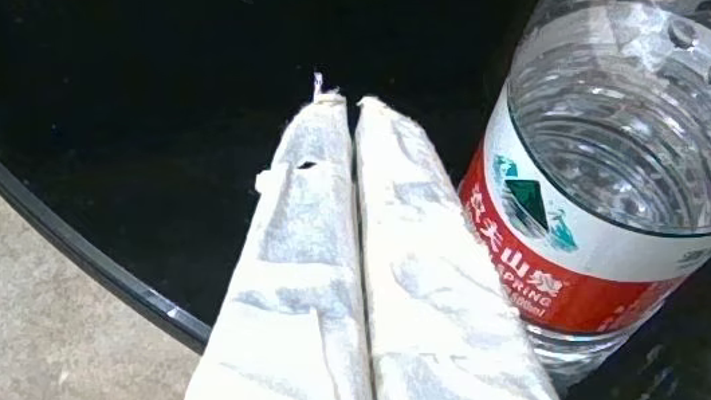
How far does the surface at (110, 24) sit from the surface at (635, 309)? No need to be exact.

The surface at (110, 24) lies at a distance from the surface at (635, 309) of about 238 millimeters.

What's the camera depth reading for the surface at (531, 283)? No need to be exact.

The surface at (531, 283) lies at roughly 226 millimeters from the camera.

How much distance lies between the surface at (58, 91) and the surface at (531, 283), point to point? No need to be exact.

distance from the surface at (58, 91) to the surface at (531, 283) is roughly 206 millimeters

How far does the surface at (633, 50) sit from the surface at (360, 51)? No need to be exact.

The distance from the surface at (360, 51) to the surface at (633, 50) is 203 millimeters.

Nearer to camera: the surface at (635, 309), or the surface at (633, 50)?

Between the surface at (635, 309) and the surface at (633, 50), the one that comes first in depth is the surface at (633, 50).

How far back from the lens is the surface at (360, 51)? No need to be exact.

The estimated depth of the surface at (360, 51) from the camera is 365 millimeters.

